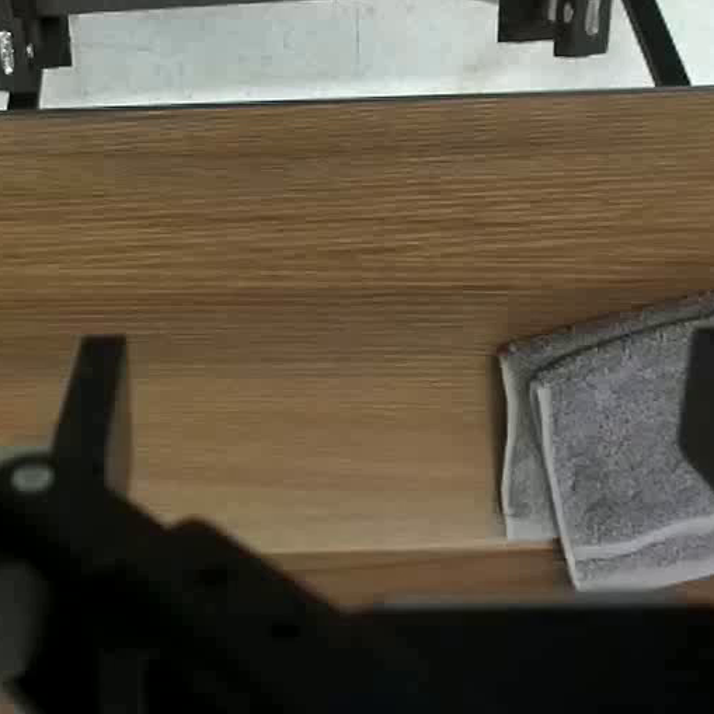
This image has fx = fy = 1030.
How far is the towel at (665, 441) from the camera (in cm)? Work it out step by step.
Physical size: about 17.0 cm
Opposite edges: (653, 306), (678, 584)
Size in pixels = sqrt((678 - 653)^2 + (584 - 306)^2) = 279 px
Distance from the camera = focal length * physical size / size in pixels = 1030 * 17.0 / 279 = 62.8 cm
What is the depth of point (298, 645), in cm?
8.1
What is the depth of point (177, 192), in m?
0.563
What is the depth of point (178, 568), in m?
0.091
